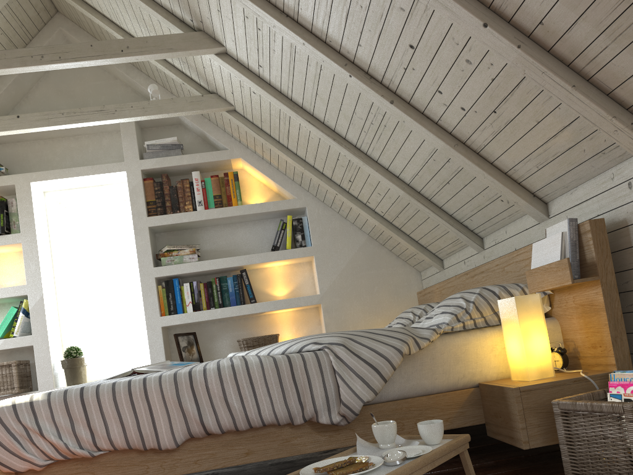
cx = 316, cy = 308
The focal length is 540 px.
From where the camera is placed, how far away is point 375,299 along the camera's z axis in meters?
3.60

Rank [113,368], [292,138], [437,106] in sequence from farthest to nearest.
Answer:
[113,368] > [292,138] > [437,106]

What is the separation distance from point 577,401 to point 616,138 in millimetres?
687

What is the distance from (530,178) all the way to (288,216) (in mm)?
1974

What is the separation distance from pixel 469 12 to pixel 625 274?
0.86 metres

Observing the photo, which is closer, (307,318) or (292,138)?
(292,138)

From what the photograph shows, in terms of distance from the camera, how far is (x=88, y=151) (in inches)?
147

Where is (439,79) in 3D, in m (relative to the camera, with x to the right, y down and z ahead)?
(0.39, -0.73, 1.72)

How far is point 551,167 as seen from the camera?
1761 mm

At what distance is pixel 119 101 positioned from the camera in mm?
3773

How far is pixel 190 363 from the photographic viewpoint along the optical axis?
2.07 m

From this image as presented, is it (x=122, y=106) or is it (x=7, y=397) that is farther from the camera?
(x=7, y=397)

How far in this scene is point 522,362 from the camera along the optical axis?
160 cm

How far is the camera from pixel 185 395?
1619 millimetres

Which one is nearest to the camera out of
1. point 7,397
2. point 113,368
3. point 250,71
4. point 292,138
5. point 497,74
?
point 497,74

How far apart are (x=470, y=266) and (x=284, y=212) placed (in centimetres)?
142

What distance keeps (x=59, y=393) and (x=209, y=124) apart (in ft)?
8.12

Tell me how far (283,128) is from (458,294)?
1434mm

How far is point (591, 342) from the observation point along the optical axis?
1631mm

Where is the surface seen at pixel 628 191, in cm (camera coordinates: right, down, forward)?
(88, -33, 153)

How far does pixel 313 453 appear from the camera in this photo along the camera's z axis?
2.41 meters

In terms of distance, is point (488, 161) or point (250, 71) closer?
point (488, 161)

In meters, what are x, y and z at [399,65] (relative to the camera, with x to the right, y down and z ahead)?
(0.27, -0.80, 1.79)
